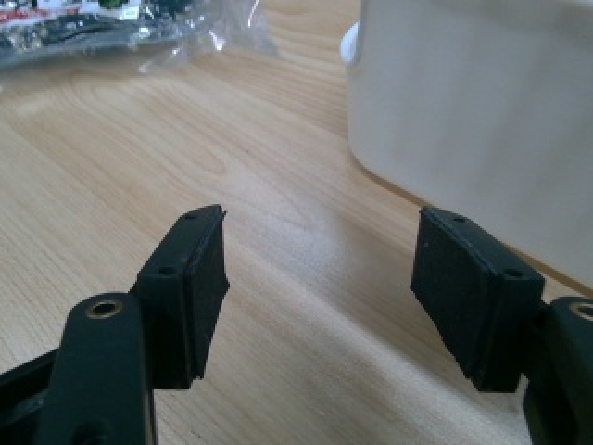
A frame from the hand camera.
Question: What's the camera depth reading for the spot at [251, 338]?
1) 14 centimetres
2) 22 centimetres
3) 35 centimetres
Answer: 1)

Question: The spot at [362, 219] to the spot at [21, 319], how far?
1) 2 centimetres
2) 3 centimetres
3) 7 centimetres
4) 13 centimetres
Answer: 4)

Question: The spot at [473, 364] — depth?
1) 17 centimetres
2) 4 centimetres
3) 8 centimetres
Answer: 3)

